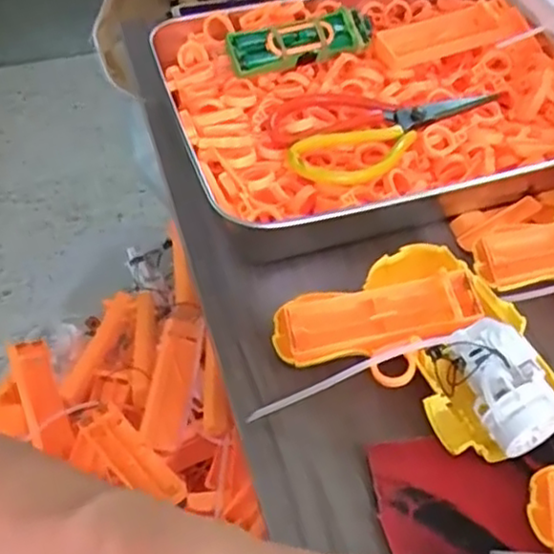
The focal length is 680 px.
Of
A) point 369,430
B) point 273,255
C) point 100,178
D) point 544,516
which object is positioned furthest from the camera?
point 100,178

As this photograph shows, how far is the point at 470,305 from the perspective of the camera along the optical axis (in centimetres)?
38.6

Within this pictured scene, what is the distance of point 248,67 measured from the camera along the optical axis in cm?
49.0

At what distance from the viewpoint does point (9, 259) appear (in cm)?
148.8

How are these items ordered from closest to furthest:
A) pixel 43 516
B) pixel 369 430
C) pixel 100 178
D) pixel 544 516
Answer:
pixel 43 516 < pixel 544 516 < pixel 369 430 < pixel 100 178

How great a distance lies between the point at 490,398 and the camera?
342 mm

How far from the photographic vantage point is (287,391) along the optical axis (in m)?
0.380

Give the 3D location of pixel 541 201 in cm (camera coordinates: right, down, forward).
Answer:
(18.4, -5.3, 46.6)

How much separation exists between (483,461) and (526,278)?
0.126 m

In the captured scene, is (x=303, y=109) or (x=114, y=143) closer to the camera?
(x=303, y=109)

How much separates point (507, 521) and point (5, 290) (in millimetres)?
1277

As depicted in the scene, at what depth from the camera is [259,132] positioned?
46.4 cm

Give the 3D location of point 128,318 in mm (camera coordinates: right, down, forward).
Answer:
(-143, 40, 656)

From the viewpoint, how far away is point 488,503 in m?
0.340

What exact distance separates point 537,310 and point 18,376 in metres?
0.430

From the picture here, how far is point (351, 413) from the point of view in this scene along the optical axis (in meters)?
0.369

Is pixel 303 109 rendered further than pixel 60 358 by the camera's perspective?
No

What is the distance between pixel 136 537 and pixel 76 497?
3.2cm

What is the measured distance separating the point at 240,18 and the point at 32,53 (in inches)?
71.93

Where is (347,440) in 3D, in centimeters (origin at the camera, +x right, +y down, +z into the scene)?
(3.7, 8.7, 36.3)

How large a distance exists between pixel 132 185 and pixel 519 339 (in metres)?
1.334

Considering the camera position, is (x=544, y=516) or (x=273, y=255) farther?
(x=273, y=255)

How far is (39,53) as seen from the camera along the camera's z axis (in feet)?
6.958
